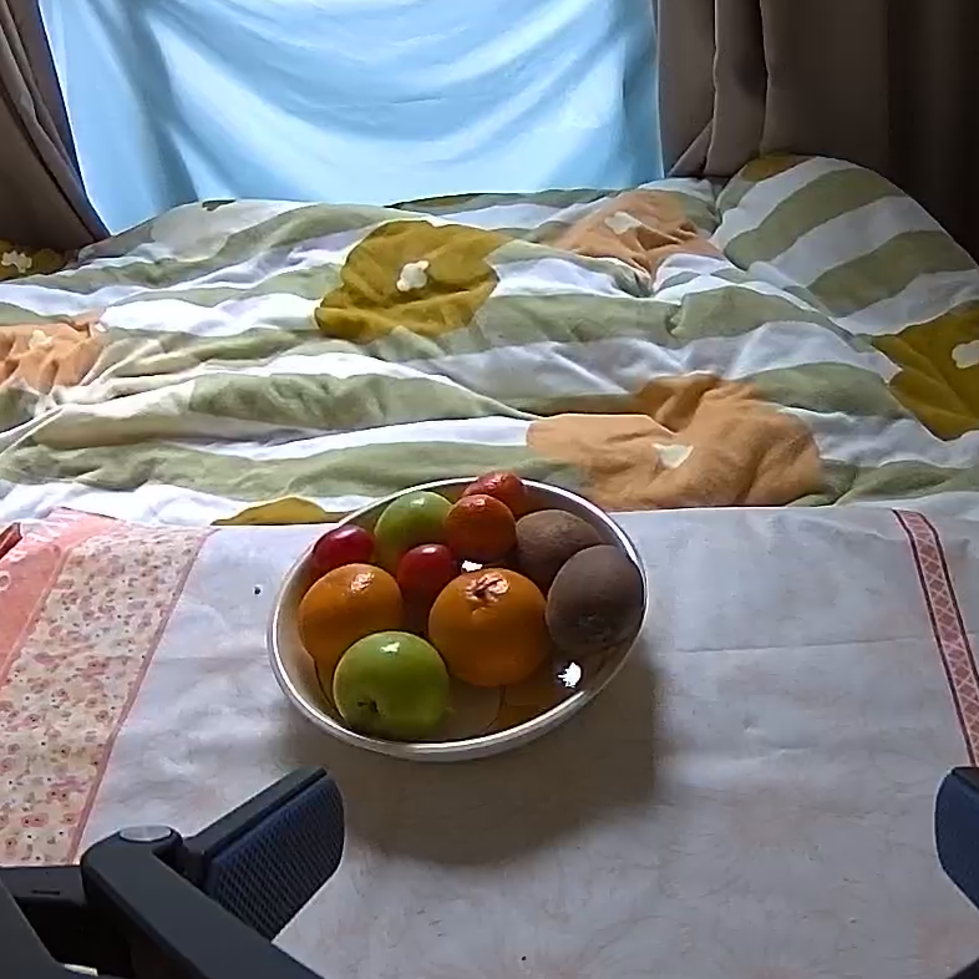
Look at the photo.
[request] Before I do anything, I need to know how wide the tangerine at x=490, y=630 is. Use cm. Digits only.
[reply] 5.8
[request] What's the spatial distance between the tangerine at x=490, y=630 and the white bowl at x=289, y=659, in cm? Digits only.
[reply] 11.1
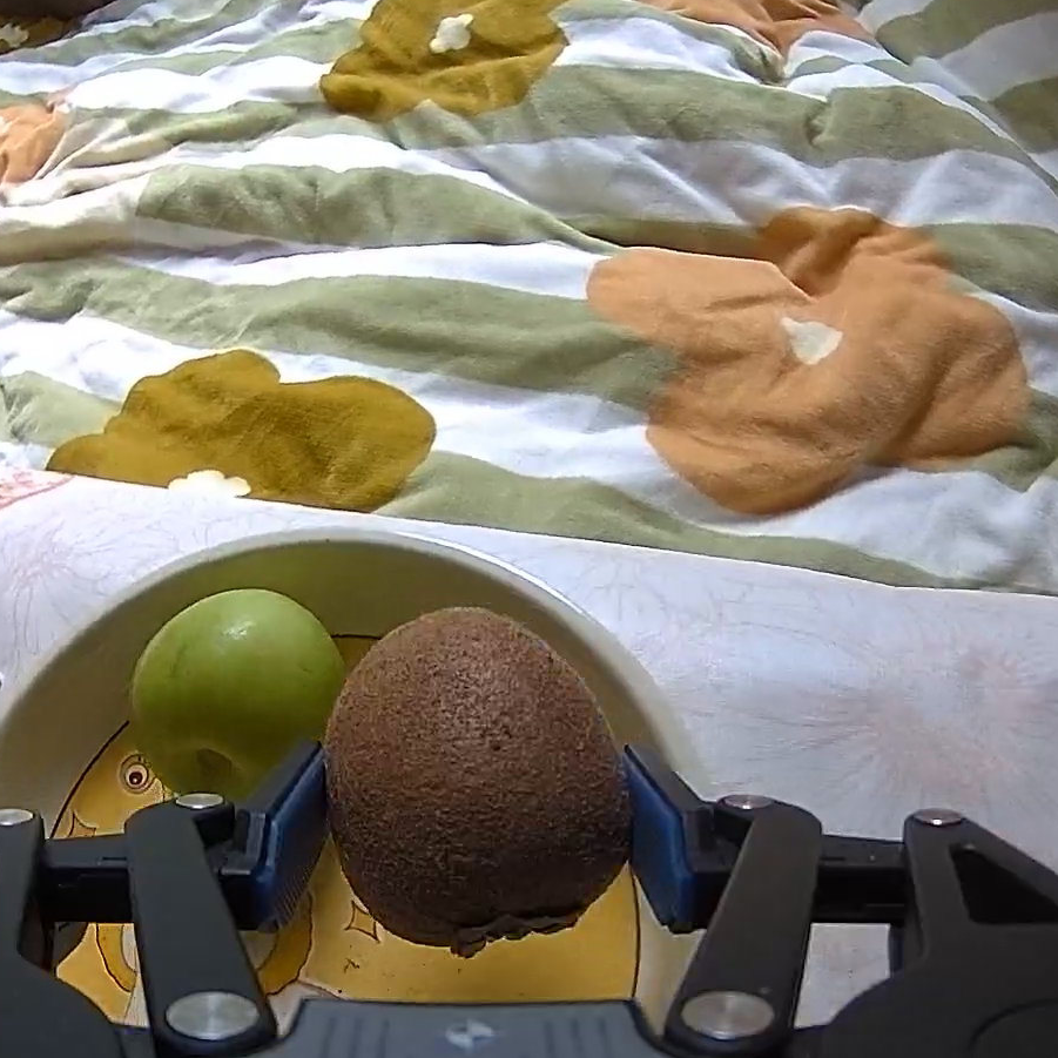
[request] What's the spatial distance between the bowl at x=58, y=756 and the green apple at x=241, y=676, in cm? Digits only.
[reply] 8.0
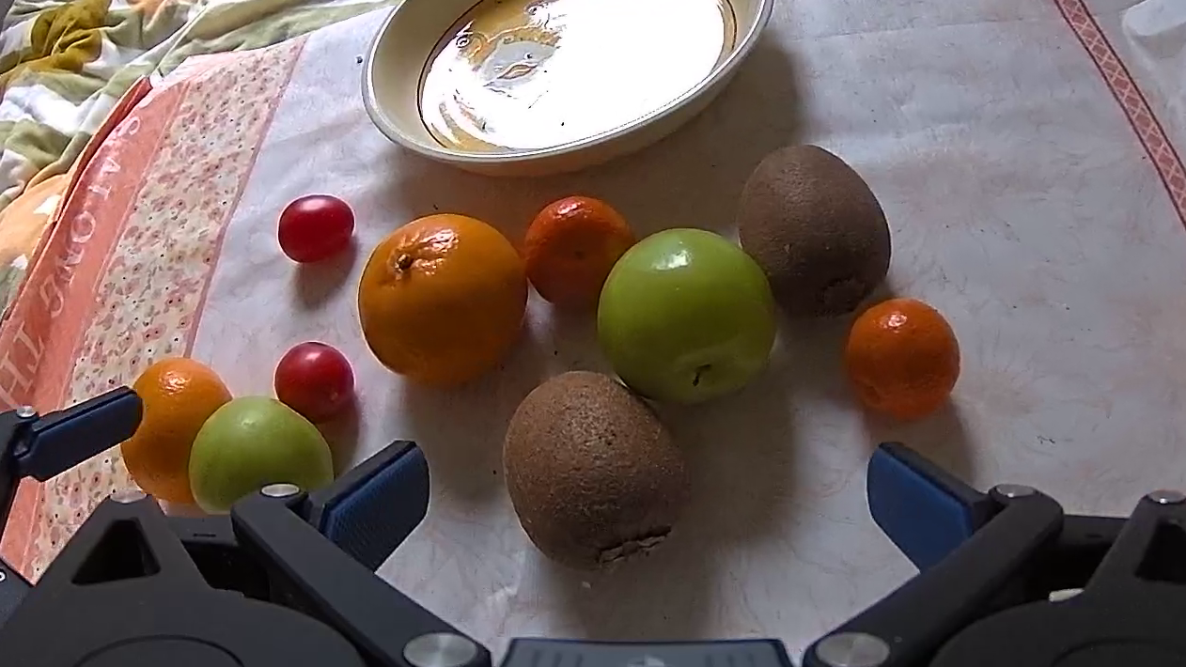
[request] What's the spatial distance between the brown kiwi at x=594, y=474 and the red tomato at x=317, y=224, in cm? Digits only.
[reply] 18.6
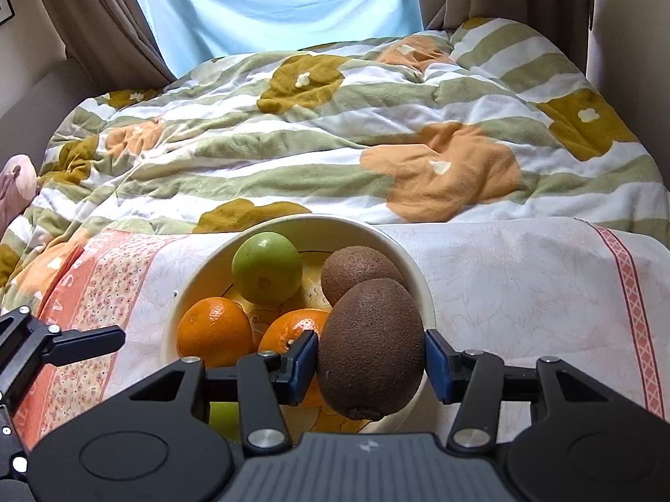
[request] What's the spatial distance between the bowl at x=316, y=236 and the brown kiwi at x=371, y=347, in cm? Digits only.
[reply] 17.4
